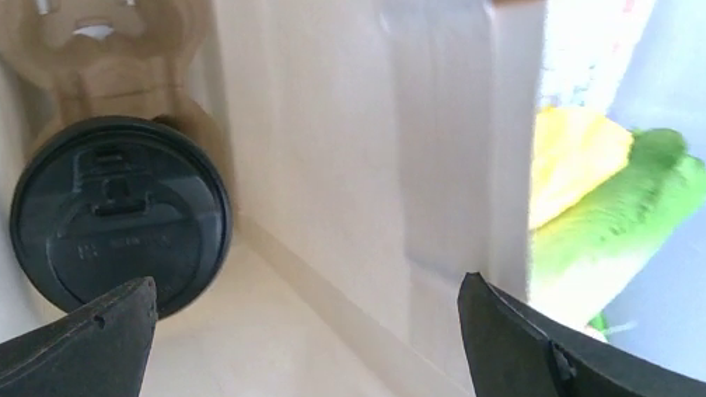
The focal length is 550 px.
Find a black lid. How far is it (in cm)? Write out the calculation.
Location: (121, 199)
Endpoints: (11, 209), (230, 222)
Apparent size = sqrt((230 - 11)^2 + (222 - 209)^2) = 219 px
True size ≈ 8.5 cm
Distance = focal length * true size / apparent size = 550 * 8.5 / 219 = 21.3 cm
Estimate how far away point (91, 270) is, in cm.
22.0
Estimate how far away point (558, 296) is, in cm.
40.8
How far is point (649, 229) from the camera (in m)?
0.433
